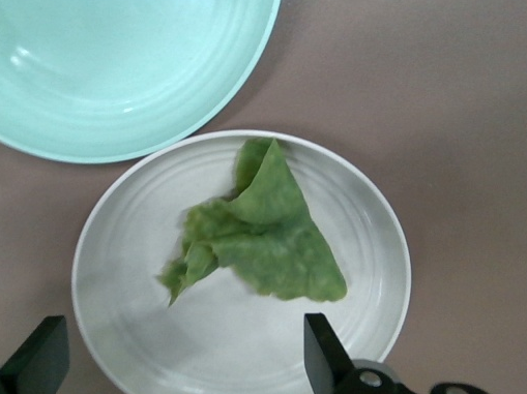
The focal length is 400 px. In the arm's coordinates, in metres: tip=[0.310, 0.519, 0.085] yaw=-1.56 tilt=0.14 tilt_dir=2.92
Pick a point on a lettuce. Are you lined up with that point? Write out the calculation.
Lettuce: pixel (263, 236)
Going straight down, the gripper lands at: (197, 251)
Gap right in the picture ~ 0.037 m
Gap up in the picture ~ 0.009 m
Picture right, in the arm's axes = (cos(yaw), sin(yaw)) = (cos(-1.56), sin(-1.56)) = (0.011, -1.000)
Picture up, in the arm's axes = (-sin(yaw), cos(yaw)) = (1.000, 0.011)
Move = gap right * picture right + gap up * picture up = 0.037 * (0.011, -1.000) + 0.009 * (1.000, 0.011) = (0.009, -0.037) m
New position = tip + move = (0.310, 0.519) + (0.009, -0.037) = (0.319, 0.482) m
Length of the move = sqrt(0.009**2 + (-0.037)**2) = 0.038 m
Lined up (within 0.02 m)? 0.038 >= 0.02, so no
